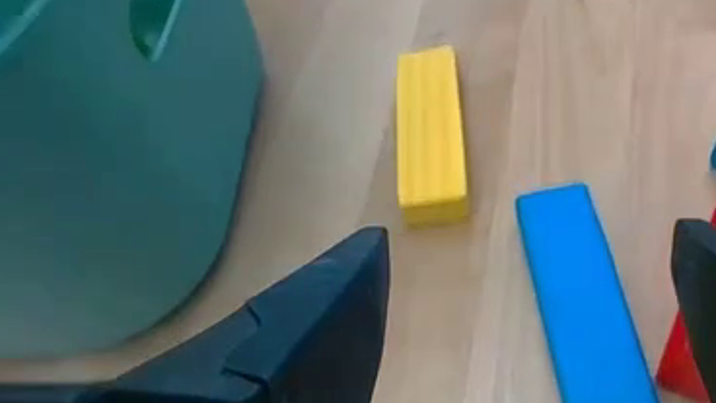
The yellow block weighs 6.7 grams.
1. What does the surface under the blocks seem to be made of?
Wood, or something wood-look
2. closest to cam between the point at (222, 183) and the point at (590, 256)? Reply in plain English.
Looking at the point at (222, 183) and the point at (590, 256), the camera sits closer to the point at (590, 256).
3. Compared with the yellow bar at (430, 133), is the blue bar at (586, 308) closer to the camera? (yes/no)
Yes.
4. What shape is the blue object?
It is a long rectangular block.
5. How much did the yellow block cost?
Can't tell from the photo
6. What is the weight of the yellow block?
The yellow block weighs 6.7 grams.
